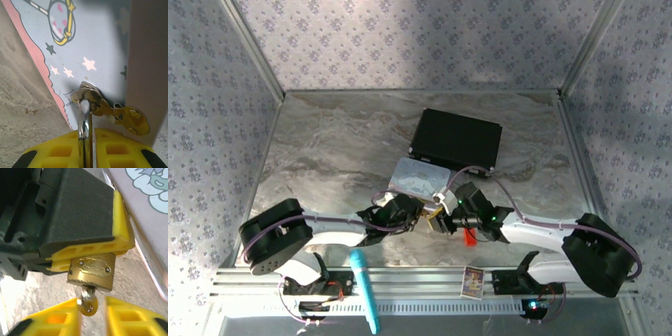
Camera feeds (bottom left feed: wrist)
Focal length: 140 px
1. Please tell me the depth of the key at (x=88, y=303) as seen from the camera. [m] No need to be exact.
around 0.08 metres
